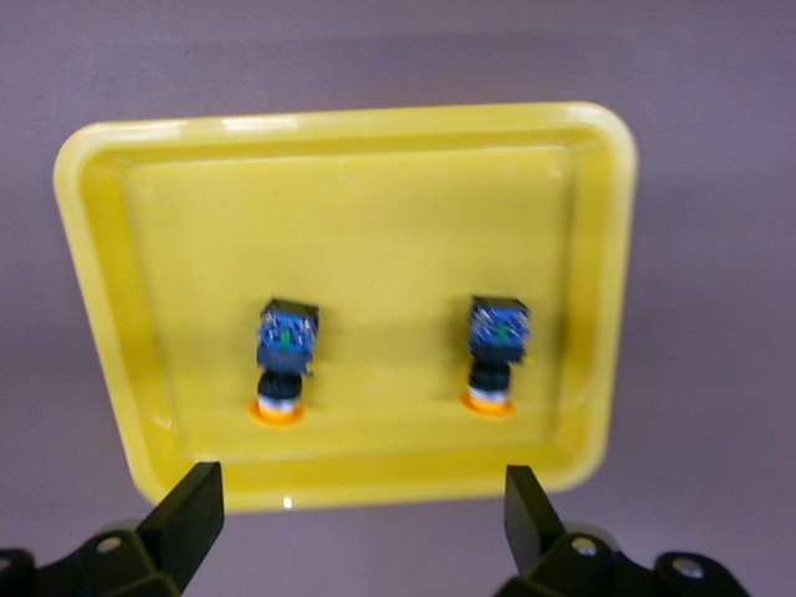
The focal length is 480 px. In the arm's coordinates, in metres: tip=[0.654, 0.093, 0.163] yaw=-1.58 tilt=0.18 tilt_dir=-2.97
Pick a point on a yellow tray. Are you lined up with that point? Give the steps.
Yellow tray: pixel (379, 217)
Going straight down, the gripper lands at: (374, 314)
Error right in the picture ≈ 0.005 m
Error up in the picture ≈ 0.067 m
Picture right, in the arm's axes = (cos(yaw), sin(yaw)) = (cos(-1.58), sin(-1.58)) = (-0.009, -1.000)
Picture up, in the arm's axes = (-sin(yaw), cos(yaw)) = (1.000, -0.009)
Move = error right × picture right + error up × picture up = 0.005 × (-0.009, -1.000) + 0.067 × (1.000, -0.009) = (0.067, -0.006) m
Goal = tip + move = (0.654, 0.093) + (0.067, -0.006) = (0.721, 0.087) m
Distance to move = √(0.067² + (-0.006)²) = 0.067 m
Lined up (within 0.02 m)? 0.067 ≥ 0.02, so no
